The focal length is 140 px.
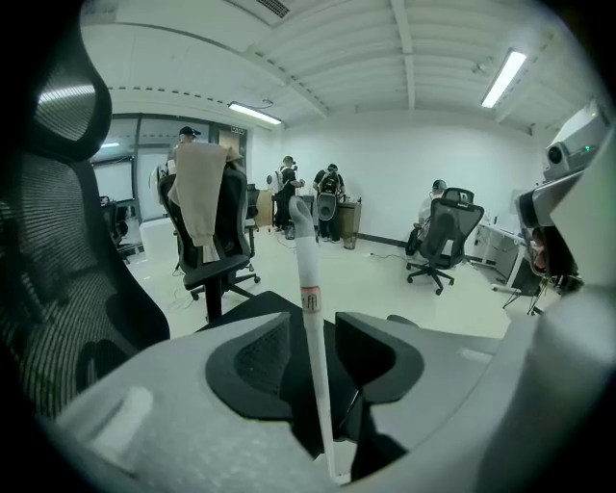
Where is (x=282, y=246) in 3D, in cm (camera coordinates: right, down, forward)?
(-46.3, 8.2, 240.6)

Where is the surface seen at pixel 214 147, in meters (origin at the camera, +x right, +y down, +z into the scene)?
(-0.470, -0.463, 0.563)

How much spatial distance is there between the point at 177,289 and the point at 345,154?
137.46 inches

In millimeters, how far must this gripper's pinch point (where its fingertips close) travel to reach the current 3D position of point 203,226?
702

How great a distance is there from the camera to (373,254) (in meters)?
2.202

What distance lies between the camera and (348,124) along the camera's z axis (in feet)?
8.180

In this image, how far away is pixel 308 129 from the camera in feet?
9.765

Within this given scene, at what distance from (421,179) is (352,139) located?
1.550 metres

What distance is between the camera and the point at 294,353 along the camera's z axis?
0.355 metres

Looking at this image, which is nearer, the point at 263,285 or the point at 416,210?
the point at 263,285

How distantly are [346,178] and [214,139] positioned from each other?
10.034 ft

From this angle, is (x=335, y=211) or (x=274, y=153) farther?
(x=274, y=153)

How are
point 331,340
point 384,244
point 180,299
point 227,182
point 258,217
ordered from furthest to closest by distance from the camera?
point 258,217, point 384,244, point 180,299, point 227,182, point 331,340

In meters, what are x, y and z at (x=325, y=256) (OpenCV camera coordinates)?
(0.229, 0.213, 2.106)

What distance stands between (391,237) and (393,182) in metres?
1.061

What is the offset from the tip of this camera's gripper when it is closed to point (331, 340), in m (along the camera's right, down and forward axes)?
(0.057, 0.247, 0.282)

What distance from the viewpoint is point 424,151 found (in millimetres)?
1927

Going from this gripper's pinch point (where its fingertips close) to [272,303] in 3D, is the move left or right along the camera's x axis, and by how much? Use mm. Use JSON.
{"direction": "left", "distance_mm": 161}

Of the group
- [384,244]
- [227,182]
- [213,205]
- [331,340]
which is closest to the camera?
[331,340]

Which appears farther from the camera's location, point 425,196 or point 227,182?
point 425,196

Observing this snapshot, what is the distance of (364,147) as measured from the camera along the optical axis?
8.161 ft

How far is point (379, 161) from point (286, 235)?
2.325 m

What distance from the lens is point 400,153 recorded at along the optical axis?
7.131 ft

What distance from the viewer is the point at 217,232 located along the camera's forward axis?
2.618ft

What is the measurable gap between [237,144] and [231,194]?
3.299m

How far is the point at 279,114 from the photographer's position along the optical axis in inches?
108.53

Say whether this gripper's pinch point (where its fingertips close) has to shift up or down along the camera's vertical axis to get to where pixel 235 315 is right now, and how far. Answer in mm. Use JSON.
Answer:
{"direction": "down", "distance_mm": 220}
